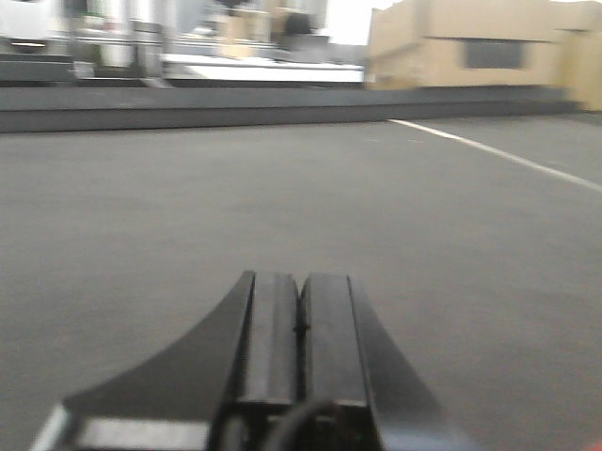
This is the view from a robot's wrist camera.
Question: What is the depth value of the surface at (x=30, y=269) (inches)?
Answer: 16.2 in

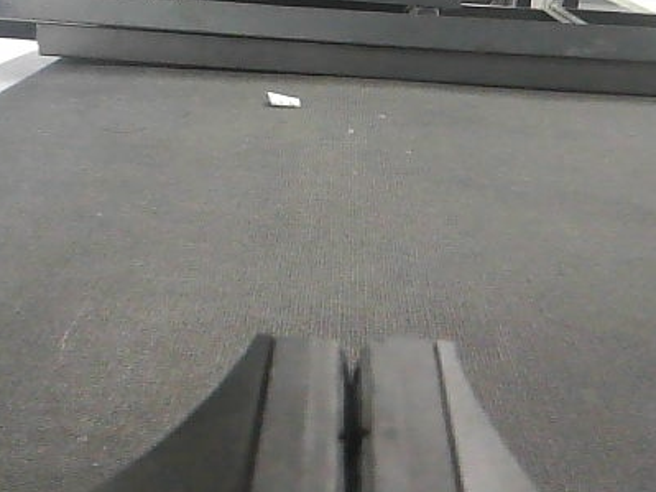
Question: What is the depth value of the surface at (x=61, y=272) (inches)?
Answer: 18.3 in

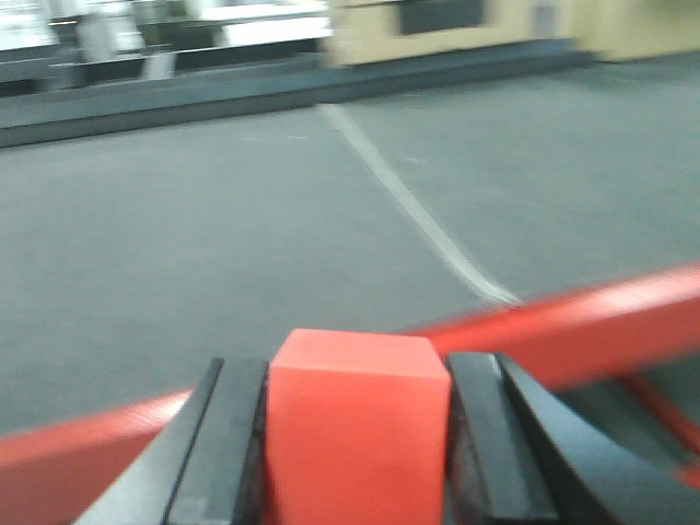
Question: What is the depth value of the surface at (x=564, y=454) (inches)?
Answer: 2.8 in

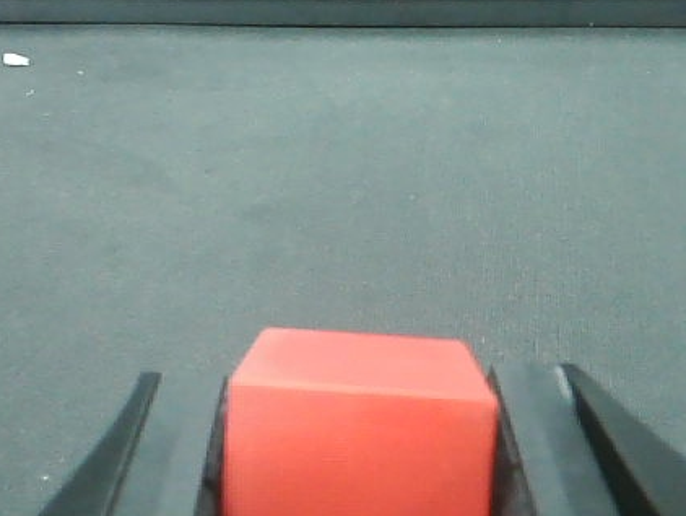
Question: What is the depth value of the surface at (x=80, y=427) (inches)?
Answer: 19.1 in

